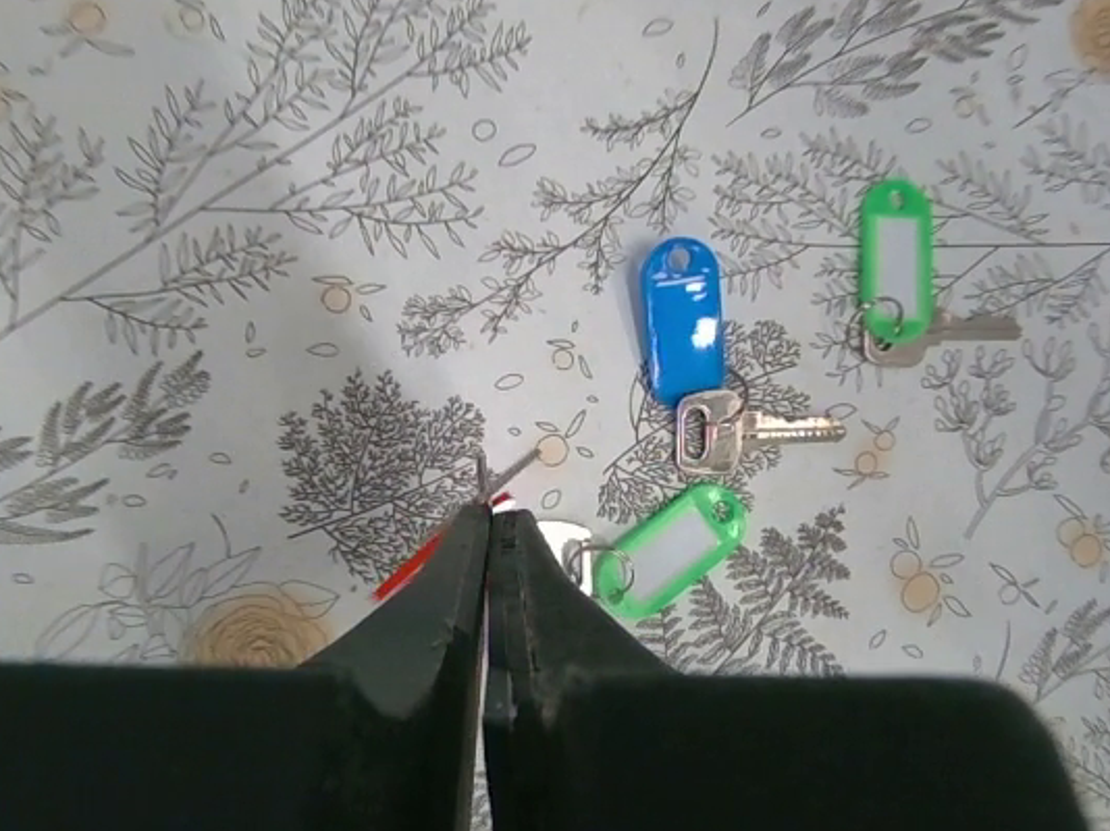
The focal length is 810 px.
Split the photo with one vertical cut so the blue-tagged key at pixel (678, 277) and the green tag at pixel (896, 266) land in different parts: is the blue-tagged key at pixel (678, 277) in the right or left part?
left
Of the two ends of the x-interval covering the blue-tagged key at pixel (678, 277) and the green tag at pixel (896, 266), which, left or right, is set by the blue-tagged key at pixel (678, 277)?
left
